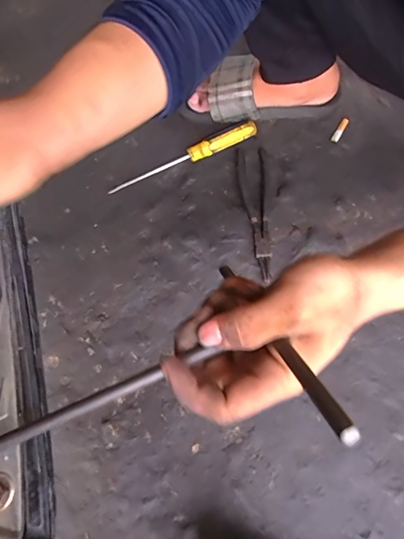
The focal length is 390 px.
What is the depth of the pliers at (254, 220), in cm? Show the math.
Edge pixels: (257, 149), (265, 284)
Actual span across the line of sight ≈ 20.8 cm
Apparent span = √((265 - 257)² + (284 - 149)²) = 135 px
Distance from the camera = focal length · actual span / apparent span = 390 · 20.8 / 135 = 60.1 cm
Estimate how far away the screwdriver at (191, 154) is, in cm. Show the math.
Edge pixels: (108, 192), (256, 125)
Actual span across the line of sight ≈ 26.1 cm
Apparent span = √((256 - 108)² + (192 - 125)²) = 162 px
Distance from the camera = focal length · actual span / apparent span = 390 · 26.1 / 162 = 62.8 cm
